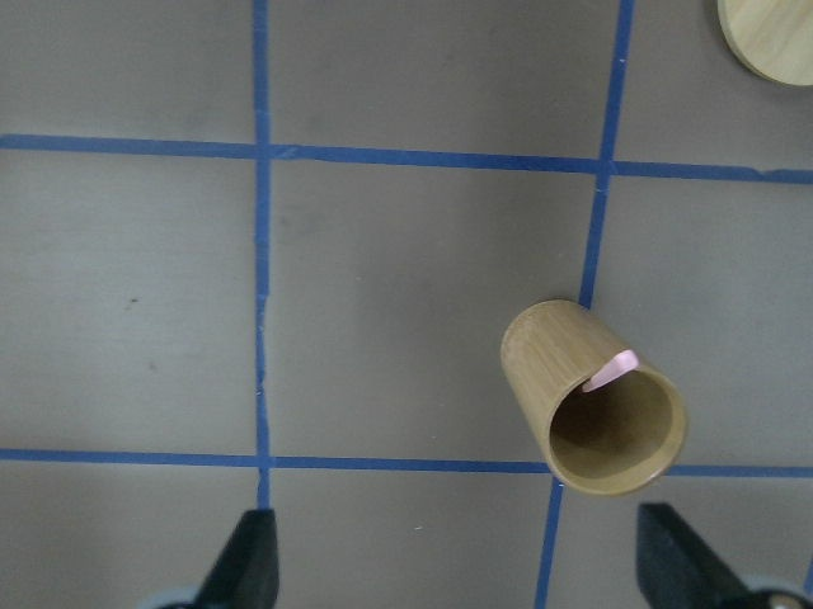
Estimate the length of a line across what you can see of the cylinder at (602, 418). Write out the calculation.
Real size ≈ 12.8 cm
Opposite edges: (506, 333), (663, 472)
Apparent size = √((663 − 506)² + (472 − 333)²) = 210 px
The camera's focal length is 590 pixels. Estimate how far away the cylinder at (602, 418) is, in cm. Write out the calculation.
Depth = focal length × real size ÷ apparent size = 590 × 12.8 ÷ 210 = 36.0 cm
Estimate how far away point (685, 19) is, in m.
0.368
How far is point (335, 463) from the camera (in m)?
0.446
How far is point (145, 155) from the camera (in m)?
0.372
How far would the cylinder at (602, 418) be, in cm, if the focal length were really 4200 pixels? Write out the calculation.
Depth = focal length × real size ÷ apparent size = 4200 × 12.8 ÷ 210 = 256.0 cm
